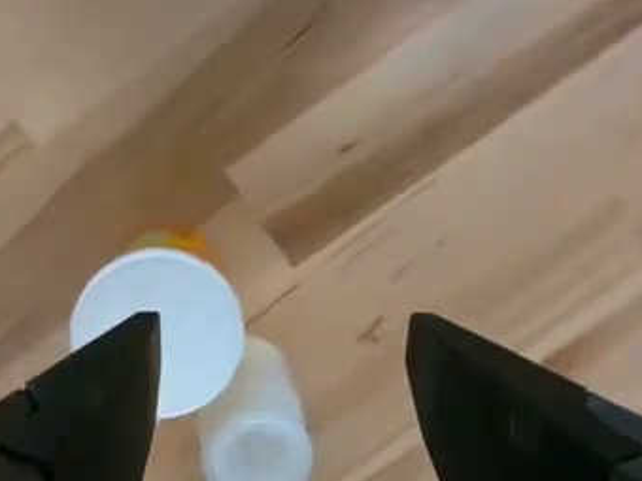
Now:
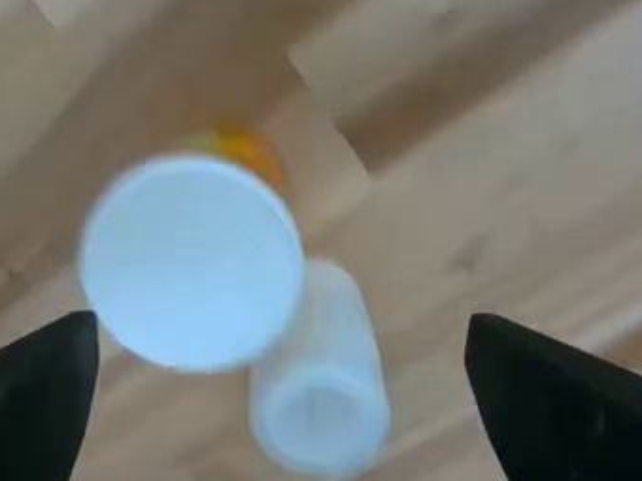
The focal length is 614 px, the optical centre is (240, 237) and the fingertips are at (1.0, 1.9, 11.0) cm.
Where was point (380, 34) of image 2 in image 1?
[297, 158]
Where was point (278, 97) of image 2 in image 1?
[218, 204]
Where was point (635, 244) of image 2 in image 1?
[497, 321]
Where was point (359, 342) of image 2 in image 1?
[288, 399]
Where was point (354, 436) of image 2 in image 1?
[287, 474]
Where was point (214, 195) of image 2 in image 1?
[178, 275]
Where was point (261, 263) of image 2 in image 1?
[214, 329]
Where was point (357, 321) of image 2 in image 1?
[286, 383]
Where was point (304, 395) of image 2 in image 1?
[244, 440]
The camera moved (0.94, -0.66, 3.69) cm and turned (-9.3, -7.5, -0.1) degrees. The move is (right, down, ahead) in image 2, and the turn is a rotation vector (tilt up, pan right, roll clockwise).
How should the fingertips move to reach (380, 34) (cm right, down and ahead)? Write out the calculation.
Match in image 1: (297, 158)
Lens distortion: small
With the camera's turn undone = (297, 158) rotated by (9.3, 7.5, 0.1) degrees = (384, 51)
Shift in y = 51 - 34 = 17 px
Pixels from centre = 51 - 237 = -186 px
Depth = (focal length * move down - pixels from centre * move ahead) / shift = (614 * (-0.66) - (-186) * 3.69) / 17 = (-405.24 - (-686.34)) / 17 = 281.1 / 17 = 16.5 cm
Right of the camera = (x - centre x) * depth / focal length = (380 - 240) * 16.5 / 614 = 3.8 cm
Down from the camera = (y - centre y) * depth / focal length = (34 - 237) * 16.5 / 614 = -5.5 cm
Offset = (right, down, depth) - fingertips = (3.8, -5.5, 16.5) - (1.0, 1.9, 11.0) = (2.8, -7.4, 5.5) cm
Between the fingers? no
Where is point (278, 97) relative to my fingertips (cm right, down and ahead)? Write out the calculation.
Match in image 1: (218, 204)
Lens distortion: small
With the camera's turn undone = (218, 204) rotated by (9.3, 7.5, 0.1) degrees = (299, 102)
Shift in x = 299 - 278 = 21 px
Pixels from centre = 299 - 240 = 59 px
Depth = (focal length * move right - pixels from centre * move ahead) / shift = (614 * 0.94 - 59 * 3.69) / 21 = (577.16 - 217.71) / 21 = 359.45 / 21 = 17.1 cm
Right of the camera = (x - centre x) * depth / focal length = (278 - 240) * 17.1 / 614 = 1.1 cm
Down from the camera = (y - centre y) * depth / focal length = (97 - 237) * 17.1 / 614 = -3.9 cm
Offset = (right, down, depth) - fingertips = (1.1, -3.9, 17.1) - (1.0, 1.9, 11.0) = (0.1, -5.8, 6.1) cm
Between the fingers? no
